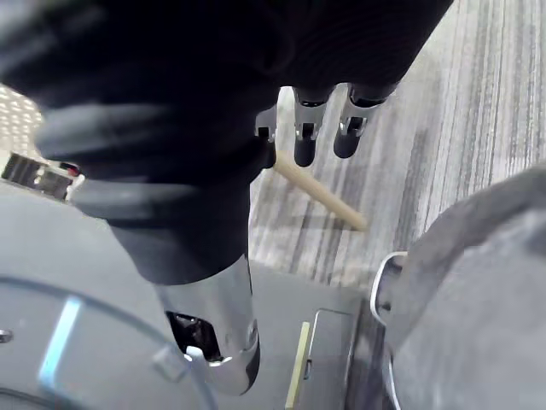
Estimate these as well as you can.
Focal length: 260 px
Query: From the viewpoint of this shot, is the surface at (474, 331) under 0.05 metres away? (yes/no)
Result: no
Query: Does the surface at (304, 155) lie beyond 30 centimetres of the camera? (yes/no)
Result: no
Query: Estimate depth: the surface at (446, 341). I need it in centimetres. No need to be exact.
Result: approx. 11 centimetres
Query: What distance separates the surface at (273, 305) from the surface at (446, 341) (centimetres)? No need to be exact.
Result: approx. 19 centimetres
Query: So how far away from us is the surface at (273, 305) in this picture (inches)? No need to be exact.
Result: approx. 11 inches
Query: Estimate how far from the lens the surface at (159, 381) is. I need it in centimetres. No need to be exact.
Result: approx. 20 centimetres
